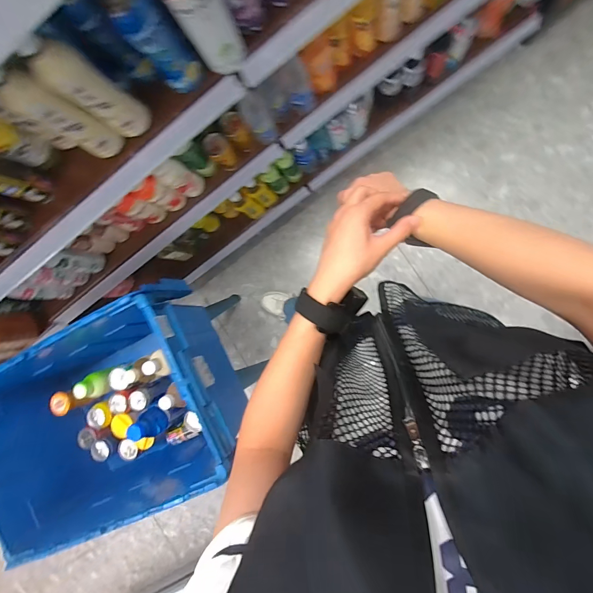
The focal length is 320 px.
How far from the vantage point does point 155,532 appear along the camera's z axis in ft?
4.86

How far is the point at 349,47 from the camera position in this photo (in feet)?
2.45

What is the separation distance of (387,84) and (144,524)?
1.98 metres

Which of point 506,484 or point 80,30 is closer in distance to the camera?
point 506,484

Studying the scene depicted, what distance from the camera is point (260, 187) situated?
1008mm

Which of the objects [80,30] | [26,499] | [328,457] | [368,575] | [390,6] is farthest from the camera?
[26,499]

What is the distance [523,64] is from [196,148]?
114.6 cm

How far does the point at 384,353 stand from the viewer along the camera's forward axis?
348 millimetres

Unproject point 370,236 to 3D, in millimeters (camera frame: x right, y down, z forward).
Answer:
(81, -65, 348)

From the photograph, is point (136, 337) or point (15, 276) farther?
point (136, 337)

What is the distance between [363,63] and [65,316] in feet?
3.67

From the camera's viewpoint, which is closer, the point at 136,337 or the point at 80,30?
the point at 80,30

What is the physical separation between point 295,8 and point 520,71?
986mm

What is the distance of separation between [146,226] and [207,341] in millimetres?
377

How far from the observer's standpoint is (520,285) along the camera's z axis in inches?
11.76

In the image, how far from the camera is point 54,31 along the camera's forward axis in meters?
0.46

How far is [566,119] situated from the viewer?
1.09m

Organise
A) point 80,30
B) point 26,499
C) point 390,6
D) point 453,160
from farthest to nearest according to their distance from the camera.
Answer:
point 453,160 → point 26,499 → point 390,6 → point 80,30

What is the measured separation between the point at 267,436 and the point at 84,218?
66.2 cm

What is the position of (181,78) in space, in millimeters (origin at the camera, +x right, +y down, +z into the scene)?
(-193, -370, 547)

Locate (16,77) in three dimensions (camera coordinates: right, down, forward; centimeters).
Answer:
(-38.0, -29.9, 44.5)

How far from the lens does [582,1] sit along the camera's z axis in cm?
100.1

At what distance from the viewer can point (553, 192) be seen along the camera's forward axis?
1104 millimetres
